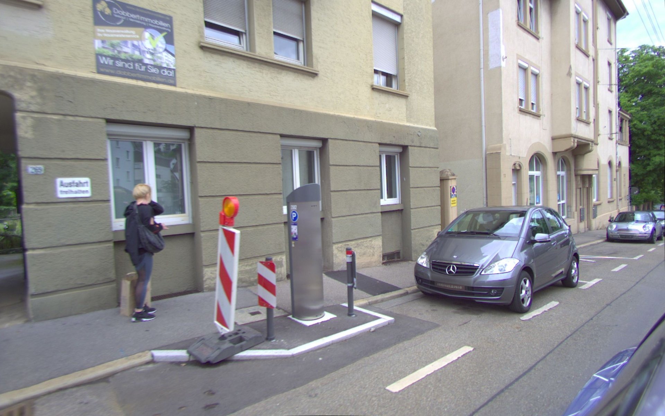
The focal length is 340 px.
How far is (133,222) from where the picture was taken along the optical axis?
13.8 ft

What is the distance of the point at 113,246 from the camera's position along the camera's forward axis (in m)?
4.59

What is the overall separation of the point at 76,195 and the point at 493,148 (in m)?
12.8

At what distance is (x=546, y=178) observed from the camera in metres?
16.1

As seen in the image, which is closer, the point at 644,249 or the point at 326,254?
the point at 326,254

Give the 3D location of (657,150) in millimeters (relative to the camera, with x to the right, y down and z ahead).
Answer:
(28691, -4445, 29920)

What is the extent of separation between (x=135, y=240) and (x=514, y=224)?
713cm

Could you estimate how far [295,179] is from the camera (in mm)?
7010

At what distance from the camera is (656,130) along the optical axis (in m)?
32.9

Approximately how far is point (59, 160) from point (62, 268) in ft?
4.19

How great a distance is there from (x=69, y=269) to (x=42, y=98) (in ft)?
6.61

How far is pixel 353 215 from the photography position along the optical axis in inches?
296

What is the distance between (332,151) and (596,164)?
18950 mm

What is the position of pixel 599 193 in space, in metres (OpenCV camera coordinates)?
(17.93, -0.66, 22.69)

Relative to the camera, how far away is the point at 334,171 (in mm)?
7164

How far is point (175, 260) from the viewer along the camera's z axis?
541 centimetres

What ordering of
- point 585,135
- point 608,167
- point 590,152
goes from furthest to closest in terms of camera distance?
point 608,167 → point 590,152 → point 585,135

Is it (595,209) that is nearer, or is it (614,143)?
(595,209)

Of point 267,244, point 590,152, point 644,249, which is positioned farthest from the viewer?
point 590,152

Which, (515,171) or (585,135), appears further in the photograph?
(585,135)

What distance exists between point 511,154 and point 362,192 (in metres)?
8.23

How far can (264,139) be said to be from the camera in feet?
20.0

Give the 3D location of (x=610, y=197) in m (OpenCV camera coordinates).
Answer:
(19.54, -0.47, 23.77)
